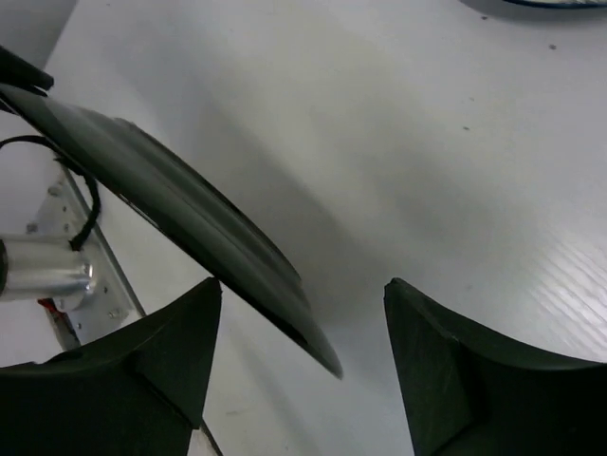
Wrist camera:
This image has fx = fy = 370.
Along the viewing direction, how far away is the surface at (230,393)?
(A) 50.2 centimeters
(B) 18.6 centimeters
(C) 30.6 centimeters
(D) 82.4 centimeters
C
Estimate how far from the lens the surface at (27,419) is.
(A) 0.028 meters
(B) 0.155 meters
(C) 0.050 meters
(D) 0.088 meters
C
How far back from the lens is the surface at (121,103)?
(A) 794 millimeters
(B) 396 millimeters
B
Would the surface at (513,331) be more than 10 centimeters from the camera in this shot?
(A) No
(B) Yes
B
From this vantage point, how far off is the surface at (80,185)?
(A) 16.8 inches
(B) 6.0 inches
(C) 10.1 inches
A
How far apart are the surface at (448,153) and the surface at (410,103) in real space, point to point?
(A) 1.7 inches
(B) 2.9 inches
A
